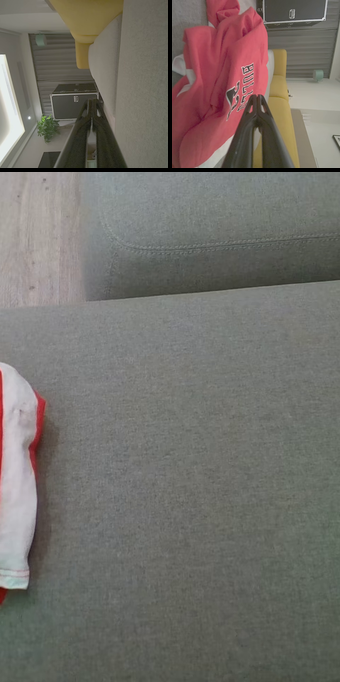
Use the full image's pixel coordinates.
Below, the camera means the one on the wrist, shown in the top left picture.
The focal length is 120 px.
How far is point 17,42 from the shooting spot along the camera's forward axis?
3.40m

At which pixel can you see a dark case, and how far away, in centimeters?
[74,105], 284.5 centimeters

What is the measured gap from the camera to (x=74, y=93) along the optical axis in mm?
2776

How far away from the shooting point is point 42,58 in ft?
12.10

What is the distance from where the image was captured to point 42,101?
13.273ft

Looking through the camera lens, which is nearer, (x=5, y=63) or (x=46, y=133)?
(x=5, y=63)

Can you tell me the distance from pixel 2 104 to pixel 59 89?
134.3 centimetres

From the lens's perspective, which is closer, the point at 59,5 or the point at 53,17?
the point at 59,5

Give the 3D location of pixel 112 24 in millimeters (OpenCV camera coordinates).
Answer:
(144, -303, 600)

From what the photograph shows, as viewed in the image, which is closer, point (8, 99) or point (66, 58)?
point (8, 99)

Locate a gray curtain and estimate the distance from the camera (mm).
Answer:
(58, 63), 3695 mm

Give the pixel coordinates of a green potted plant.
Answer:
[46, 127]

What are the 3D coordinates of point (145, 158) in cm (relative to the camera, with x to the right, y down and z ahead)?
(11.2, 13.6, 19.1)

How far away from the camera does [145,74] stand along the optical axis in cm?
20.2

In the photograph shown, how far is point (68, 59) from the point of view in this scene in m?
3.65

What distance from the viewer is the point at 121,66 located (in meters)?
0.34

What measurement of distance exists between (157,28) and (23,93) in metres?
3.90

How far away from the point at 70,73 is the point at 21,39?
1671 mm

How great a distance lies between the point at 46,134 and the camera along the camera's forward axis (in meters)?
3.29

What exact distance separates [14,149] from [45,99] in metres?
1.67
